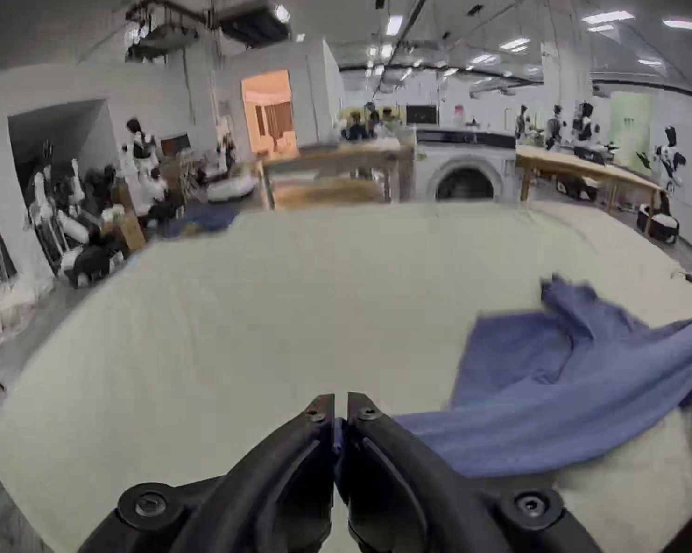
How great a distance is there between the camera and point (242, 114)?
5.034 meters

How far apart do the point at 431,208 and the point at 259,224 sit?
0.584m

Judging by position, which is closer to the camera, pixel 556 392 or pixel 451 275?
pixel 556 392

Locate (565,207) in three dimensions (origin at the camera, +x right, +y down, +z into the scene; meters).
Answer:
(0.946, -0.298, 0.869)

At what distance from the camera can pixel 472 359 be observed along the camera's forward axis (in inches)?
12.29

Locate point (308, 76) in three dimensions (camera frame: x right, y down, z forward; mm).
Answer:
(-766, -4374, 4709)

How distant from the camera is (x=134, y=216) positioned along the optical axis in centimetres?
226.6

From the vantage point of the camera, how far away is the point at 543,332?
0.325 metres

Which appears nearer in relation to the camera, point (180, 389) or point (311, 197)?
point (180, 389)

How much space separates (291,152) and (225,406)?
1485 millimetres

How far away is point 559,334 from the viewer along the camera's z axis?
317mm

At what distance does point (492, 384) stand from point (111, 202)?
15.625 feet

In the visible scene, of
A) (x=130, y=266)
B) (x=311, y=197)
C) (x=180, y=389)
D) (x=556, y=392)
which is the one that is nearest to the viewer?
(x=556, y=392)

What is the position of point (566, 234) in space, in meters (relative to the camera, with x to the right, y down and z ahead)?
(0.695, -0.134, 0.647)

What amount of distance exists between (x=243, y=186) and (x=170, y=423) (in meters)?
3.704

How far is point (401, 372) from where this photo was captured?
0.316m

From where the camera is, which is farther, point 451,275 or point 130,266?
point 130,266

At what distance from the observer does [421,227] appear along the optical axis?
732mm

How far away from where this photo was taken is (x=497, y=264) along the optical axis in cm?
52.6

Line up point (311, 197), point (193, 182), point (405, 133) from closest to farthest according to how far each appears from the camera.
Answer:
point (405, 133) < point (311, 197) < point (193, 182)

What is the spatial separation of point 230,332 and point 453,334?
13.42 inches

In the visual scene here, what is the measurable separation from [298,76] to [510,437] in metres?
6.476

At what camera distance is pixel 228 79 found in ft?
14.865
